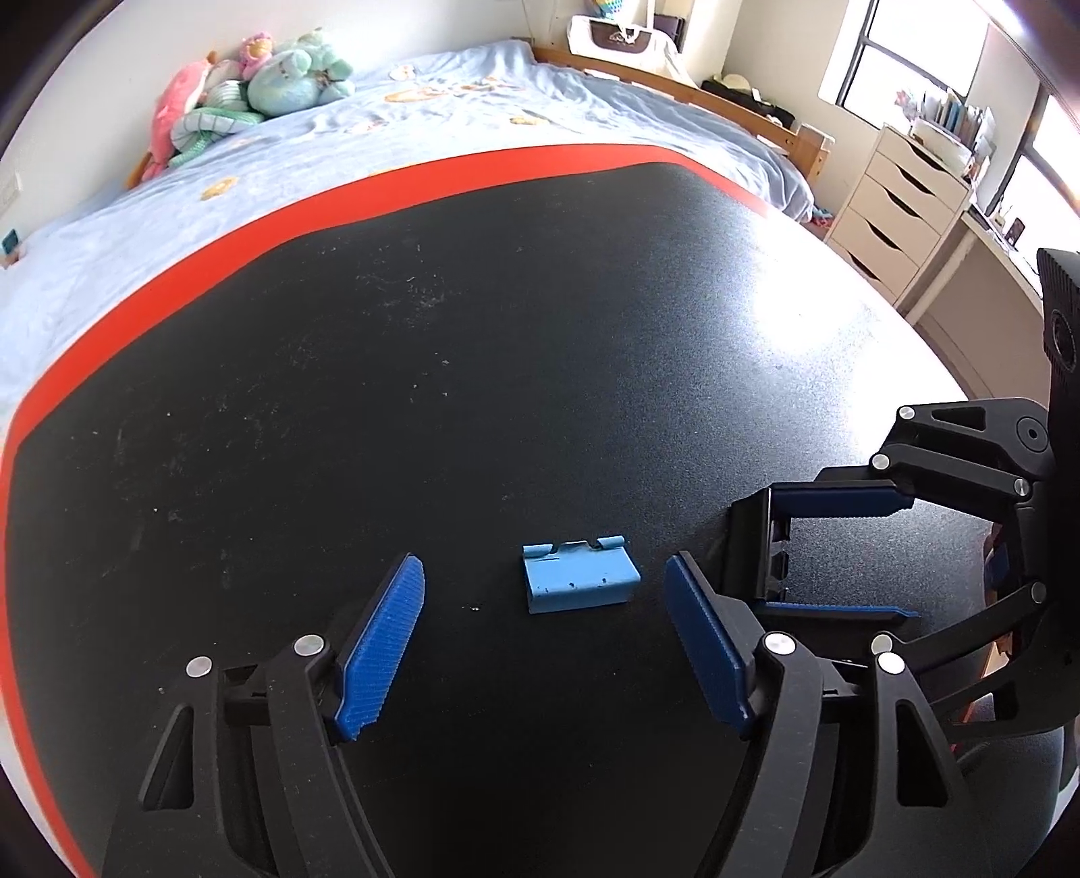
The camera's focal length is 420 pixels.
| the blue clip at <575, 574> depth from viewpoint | 0.11 m |
